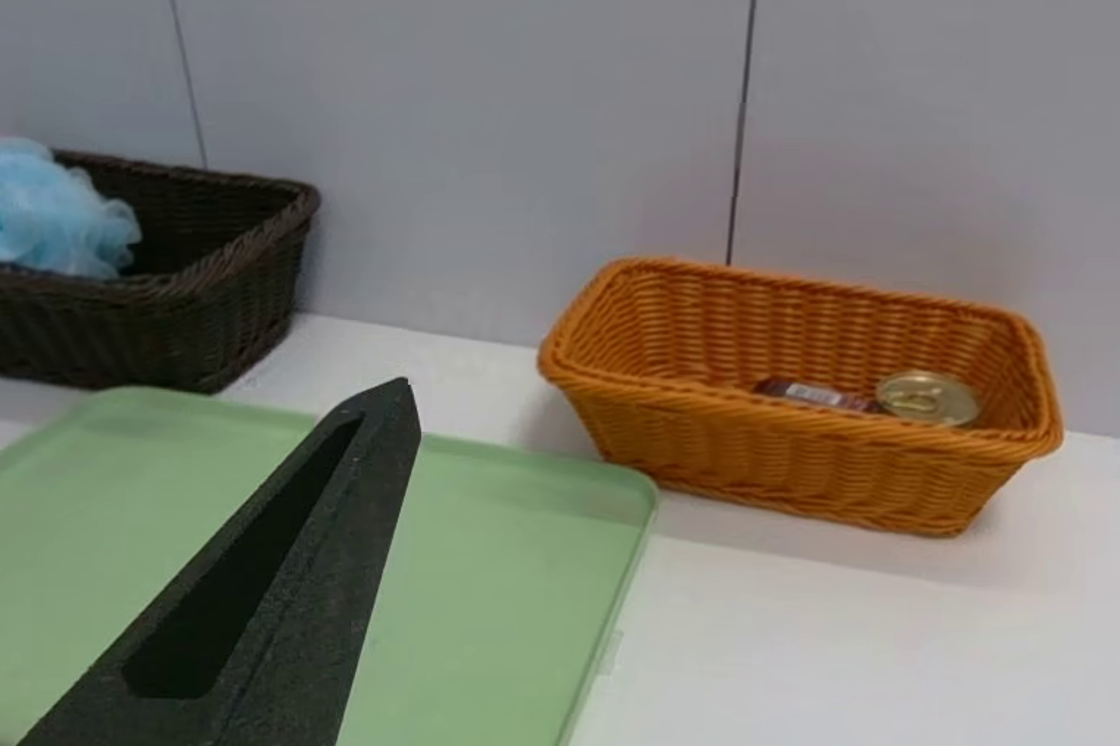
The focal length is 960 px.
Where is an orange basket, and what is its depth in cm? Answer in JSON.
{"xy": [680, 328], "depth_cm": 67.9}
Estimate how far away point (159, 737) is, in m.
0.068
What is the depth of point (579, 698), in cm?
43.0
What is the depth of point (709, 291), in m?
0.669
